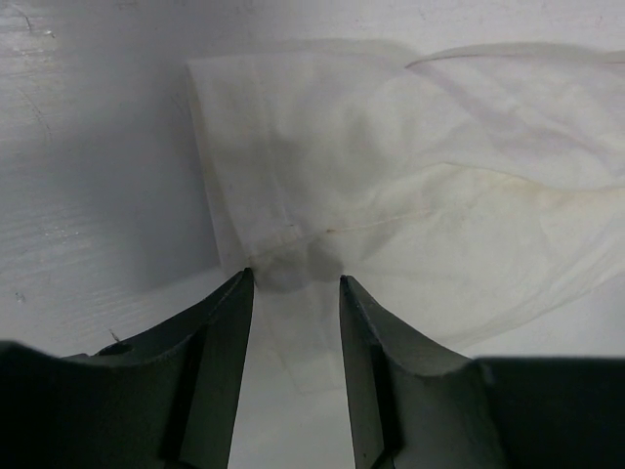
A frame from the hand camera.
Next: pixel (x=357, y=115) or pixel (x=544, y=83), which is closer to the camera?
Comparing pixel (x=357, y=115) and pixel (x=544, y=83), the smaller distance from the camera belongs to pixel (x=357, y=115).
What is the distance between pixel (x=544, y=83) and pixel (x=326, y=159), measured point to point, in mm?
Taking depth into account, pixel (x=544, y=83) and pixel (x=326, y=159) are 108 mm apart.
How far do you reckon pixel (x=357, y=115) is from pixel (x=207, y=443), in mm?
As the crow flies, pixel (x=357, y=115) to pixel (x=207, y=443) is 115 mm.
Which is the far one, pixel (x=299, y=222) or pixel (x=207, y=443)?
Comparing how far pixel (x=299, y=222) and pixel (x=207, y=443) are from the camera, the farther is pixel (x=299, y=222).
